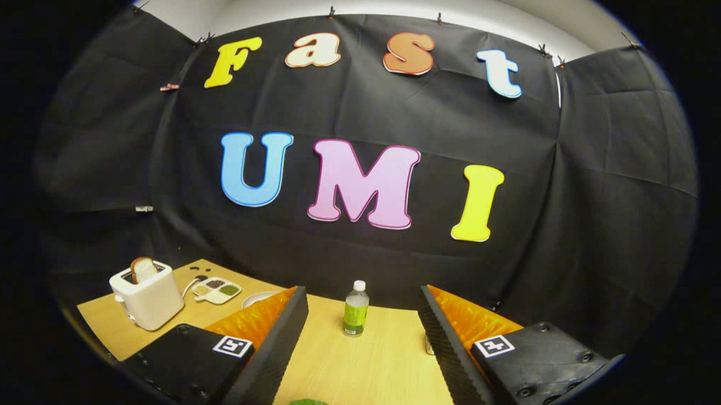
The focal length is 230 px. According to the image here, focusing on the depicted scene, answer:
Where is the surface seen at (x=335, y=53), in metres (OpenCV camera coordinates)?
(-0.109, -0.683, 0.737)

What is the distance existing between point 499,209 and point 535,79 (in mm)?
723

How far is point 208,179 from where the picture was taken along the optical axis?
87.3 centimetres

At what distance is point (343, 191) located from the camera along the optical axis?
2.652 feet

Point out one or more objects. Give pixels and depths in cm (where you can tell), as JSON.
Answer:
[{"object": "white toaster", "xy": [147, 295]}, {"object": "small bottle", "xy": [356, 308], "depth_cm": 55.4}, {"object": "white divided dish", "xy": [217, 289], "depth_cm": 68.2}, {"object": "white plate", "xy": [256, 298]}]

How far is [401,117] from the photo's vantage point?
755mm

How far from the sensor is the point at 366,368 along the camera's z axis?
440 mm

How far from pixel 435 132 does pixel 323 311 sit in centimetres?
82.0

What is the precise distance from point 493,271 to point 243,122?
1.243m

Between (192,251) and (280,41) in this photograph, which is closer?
(280,41)

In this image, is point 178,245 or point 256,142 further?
point 178,245

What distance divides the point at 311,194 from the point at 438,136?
51.2 centimetres

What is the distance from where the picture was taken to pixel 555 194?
707 millimetres

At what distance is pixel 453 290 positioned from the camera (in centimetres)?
81.8

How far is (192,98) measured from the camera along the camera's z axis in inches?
32.84

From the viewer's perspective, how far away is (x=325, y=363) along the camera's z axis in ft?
1.455

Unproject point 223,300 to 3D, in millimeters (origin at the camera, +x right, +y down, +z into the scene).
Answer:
(-474, 386, 627)

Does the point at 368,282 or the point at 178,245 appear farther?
the point at 178,245
